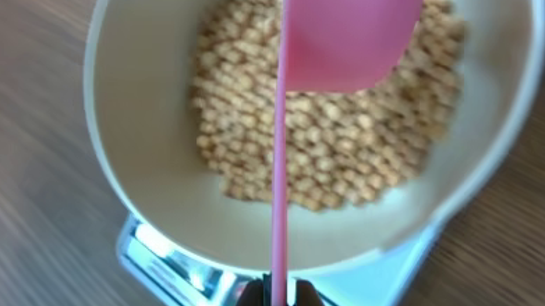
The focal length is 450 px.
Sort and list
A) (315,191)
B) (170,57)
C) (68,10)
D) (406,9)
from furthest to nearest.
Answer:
(68,10) > (170,57) > (315,191) > (406,9)

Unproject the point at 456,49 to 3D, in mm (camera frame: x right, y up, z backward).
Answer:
(78, 44, -187)

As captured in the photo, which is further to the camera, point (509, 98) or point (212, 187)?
point (212, 187)

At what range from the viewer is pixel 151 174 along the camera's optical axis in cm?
18.9

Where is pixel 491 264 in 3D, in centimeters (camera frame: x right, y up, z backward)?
(10.2, -5.2, -21.0)

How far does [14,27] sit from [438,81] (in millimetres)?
347

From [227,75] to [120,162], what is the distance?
6.5 centimetres

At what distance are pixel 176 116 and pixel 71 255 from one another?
15.3 centimetres

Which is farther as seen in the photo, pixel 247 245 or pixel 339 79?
pixel 247 245

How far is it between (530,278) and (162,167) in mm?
172

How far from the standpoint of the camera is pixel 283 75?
0.102m

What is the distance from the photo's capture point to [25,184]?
13.31 inches

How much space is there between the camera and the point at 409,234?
0.429 feet

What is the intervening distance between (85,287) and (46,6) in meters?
0.223

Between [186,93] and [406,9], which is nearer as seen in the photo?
[406,9]

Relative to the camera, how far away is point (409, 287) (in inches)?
8.75

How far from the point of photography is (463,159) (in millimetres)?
150

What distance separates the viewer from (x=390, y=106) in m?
0.190

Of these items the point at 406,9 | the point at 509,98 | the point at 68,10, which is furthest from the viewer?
the point at 68,10

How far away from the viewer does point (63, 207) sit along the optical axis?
320mm

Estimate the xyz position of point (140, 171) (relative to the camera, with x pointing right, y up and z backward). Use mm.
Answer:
(-54, -8, -186)

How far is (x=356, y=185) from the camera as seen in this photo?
19.6 centimetres

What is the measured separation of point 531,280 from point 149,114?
0.620 feet
